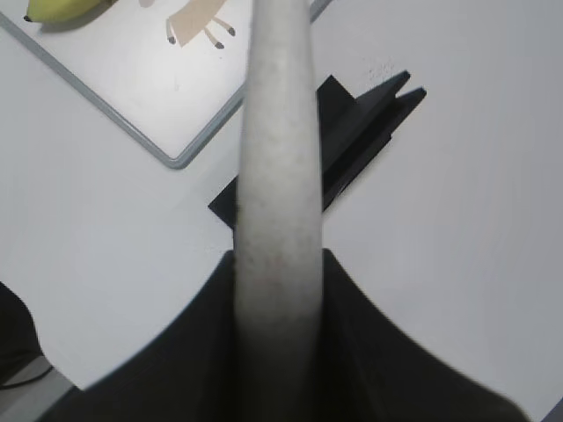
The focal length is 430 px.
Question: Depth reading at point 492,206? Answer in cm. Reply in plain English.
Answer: The depth is 40.1 cm.

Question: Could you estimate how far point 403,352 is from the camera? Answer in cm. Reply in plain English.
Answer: The camera is 7.1 cm from point 403,352.

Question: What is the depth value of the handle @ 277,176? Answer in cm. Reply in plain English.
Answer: Somewhere near 9.1 cm.

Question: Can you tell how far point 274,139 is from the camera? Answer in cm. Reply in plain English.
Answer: It's about 9.2 cm away.

